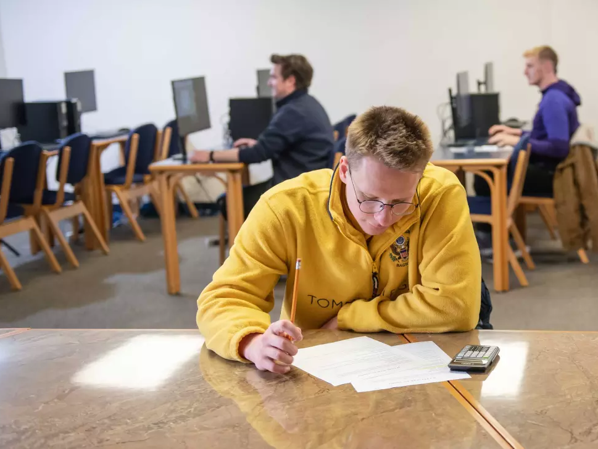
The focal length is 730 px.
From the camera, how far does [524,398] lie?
1127 mm

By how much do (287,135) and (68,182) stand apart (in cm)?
171

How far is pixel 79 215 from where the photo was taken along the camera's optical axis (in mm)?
5617

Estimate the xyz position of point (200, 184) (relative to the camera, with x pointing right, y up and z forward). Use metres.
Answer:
(-0.89, 0.36, 6.66)

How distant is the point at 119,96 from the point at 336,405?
6016mm

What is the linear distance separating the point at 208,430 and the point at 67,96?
19.0 feet

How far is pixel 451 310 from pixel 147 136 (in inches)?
181

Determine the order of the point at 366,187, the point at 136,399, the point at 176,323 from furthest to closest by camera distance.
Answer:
1. the point at 176,323
2. the point at 366,187
3. the point at 136,399

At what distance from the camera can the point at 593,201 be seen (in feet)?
13.5

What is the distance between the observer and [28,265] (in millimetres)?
4861

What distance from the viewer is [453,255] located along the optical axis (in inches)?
59.9

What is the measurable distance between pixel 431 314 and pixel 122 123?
18.7ft

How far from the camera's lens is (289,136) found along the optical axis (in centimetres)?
406

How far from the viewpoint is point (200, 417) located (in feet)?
3.63

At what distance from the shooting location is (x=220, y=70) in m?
6.52

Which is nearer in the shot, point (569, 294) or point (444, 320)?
point (444, 320)

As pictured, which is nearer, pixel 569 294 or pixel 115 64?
pixel 569 294

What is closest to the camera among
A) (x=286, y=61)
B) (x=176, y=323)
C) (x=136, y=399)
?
(x=136, y=399)

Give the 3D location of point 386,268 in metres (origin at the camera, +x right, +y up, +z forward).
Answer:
(0.19, -0.10, 1.59)

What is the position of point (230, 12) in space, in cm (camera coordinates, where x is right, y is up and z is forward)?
(-60, 185, 640)

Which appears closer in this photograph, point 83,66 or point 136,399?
point 136,399

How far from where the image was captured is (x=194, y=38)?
21.3ft

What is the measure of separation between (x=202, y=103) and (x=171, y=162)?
0.79 m
